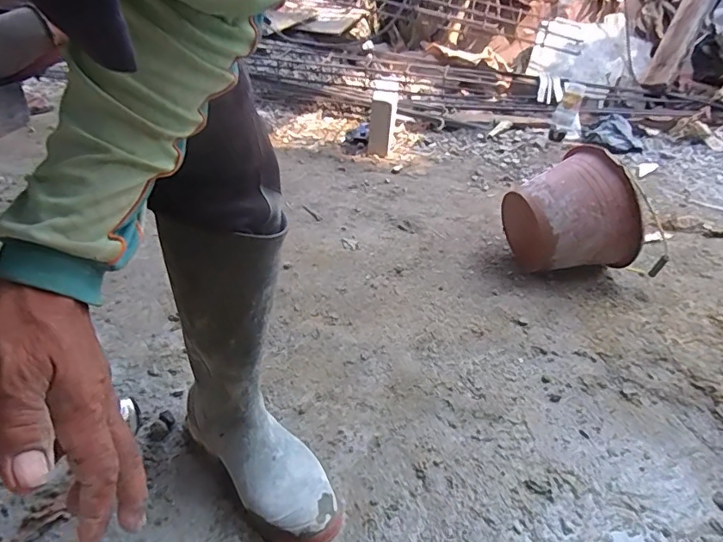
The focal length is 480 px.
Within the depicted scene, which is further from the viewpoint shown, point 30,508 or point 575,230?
point 575,230

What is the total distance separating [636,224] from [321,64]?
1676mm

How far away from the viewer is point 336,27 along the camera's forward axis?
2.421m

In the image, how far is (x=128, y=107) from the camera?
12.03 inches

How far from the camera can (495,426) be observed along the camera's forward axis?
74.1 centimetres

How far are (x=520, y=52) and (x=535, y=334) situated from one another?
1.898 m

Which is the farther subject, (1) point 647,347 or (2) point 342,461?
(1) point 647,347

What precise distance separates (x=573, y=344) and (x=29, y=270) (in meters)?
0.885

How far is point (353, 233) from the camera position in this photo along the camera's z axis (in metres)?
1.230

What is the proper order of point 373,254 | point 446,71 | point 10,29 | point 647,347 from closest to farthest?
1. point 647,347
2. point 373,254
3. point 10,29
4. point 446,71

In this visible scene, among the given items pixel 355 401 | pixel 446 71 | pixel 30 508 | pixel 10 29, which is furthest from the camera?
pixel 446 71

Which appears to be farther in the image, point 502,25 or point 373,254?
point 502,25

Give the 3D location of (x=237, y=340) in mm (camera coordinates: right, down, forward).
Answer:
(-133, 74, 518)

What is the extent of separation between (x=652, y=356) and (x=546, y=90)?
162.1 centimetres

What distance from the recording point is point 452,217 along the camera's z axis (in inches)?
53.23

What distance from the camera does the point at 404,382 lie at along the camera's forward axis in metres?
0.800

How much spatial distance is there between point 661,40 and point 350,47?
1.469m

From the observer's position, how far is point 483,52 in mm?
2299

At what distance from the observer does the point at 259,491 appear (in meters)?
0.573

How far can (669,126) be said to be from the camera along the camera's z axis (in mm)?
2030

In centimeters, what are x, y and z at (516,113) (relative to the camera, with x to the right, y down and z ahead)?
(67.3, -68.5, 209.2)

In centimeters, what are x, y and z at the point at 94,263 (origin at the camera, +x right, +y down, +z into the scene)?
(-16.9, -0.5, 30.5)

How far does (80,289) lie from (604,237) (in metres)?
0.993
